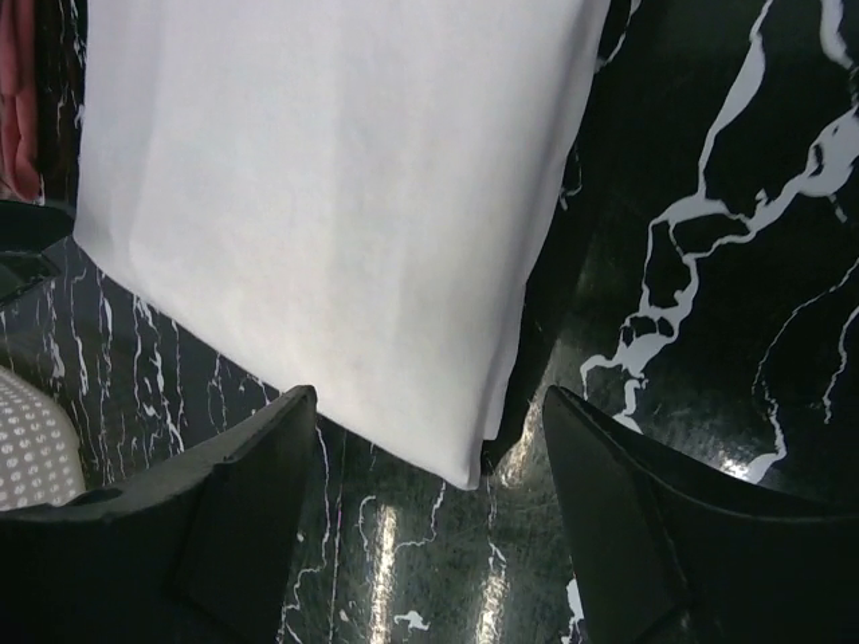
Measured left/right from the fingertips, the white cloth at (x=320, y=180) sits 3.9 cm left.
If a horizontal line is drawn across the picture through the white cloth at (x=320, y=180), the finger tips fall below it.
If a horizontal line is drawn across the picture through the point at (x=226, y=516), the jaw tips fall above it.
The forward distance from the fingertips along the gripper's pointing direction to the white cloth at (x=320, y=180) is 8.0 cm.
